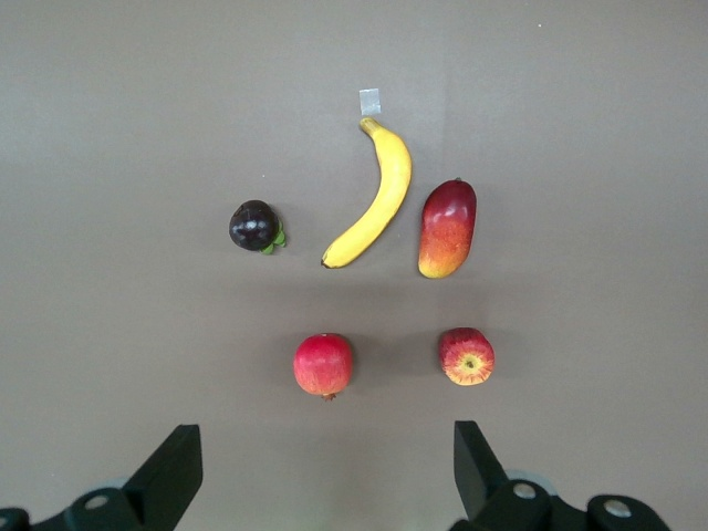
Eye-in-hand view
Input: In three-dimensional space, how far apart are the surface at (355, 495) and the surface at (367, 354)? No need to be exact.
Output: 0.22 m
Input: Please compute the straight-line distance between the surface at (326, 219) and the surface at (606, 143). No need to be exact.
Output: 0.36 m
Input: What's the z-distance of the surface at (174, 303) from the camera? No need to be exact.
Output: 0.59 m
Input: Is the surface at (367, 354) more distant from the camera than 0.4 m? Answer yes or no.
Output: yes
